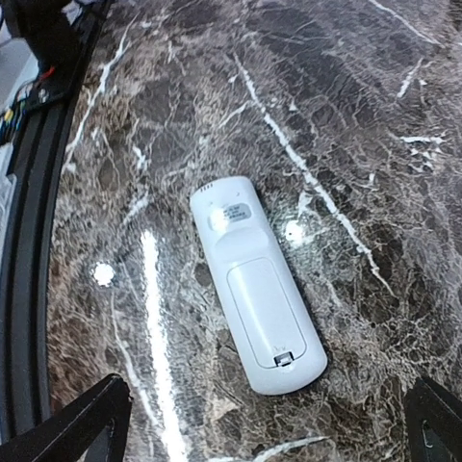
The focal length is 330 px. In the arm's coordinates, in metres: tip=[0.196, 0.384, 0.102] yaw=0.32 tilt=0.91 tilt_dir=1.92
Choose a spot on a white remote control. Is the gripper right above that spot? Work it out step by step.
White remote control: pixel (282, 355)
Where the gripper would land: (275, 393)
Error right in the picture ≈ 0.003 m
Error up in the picture ≈ 0.020 m
Picture right, in the arm's axes = (cos(yaw), sin(yaw)) = (cos(0.32), sin(0.32)) = (0.949, 0.315)
Picture up, in the arm's axes = (-sin(yaw), cos(yaw)) = (-0.315, 0.949)
Move = error right · picture right + error up · picture up = 0.003 · (0.949, 0.315) + 0.020 · (-0.315, 0.949) = (-0.003, 0.020) m
Target = tip + move = (0.196, 0.384) + (-0.003, 0.020) = (0.193, 0.404) m
Length of the move = √((-0.003)² + 0.020²) = 0.02022 m
Lined up (within 0.02 m)? 0.02022 ≥ 0.02, so no
